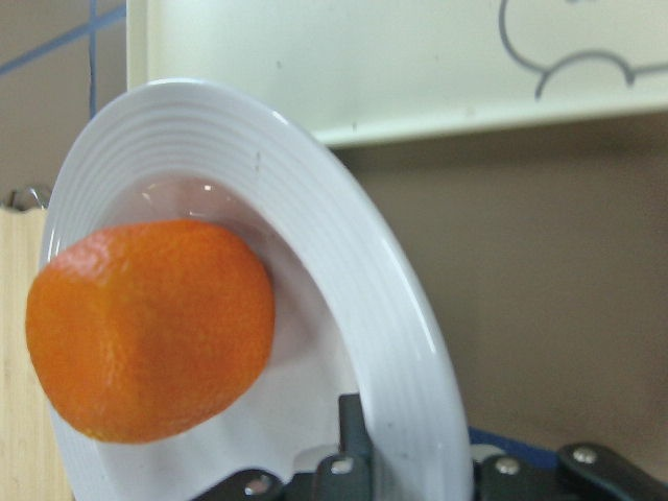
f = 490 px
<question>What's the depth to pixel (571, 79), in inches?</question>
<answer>6.8 in, roughly.</answer>
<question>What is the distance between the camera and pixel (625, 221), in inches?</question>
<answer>About 6.5 in.</answer>
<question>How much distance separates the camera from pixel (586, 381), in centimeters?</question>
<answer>Maybe 17.5 cm.</answer>
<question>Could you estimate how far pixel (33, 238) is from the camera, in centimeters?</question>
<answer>Approximately 44.0 cm.</answer>
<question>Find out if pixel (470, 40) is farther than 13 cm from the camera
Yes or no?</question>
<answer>Yes</answer>
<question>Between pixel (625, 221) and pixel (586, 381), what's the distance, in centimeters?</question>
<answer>My estimate is 5.9 cm.</answer>
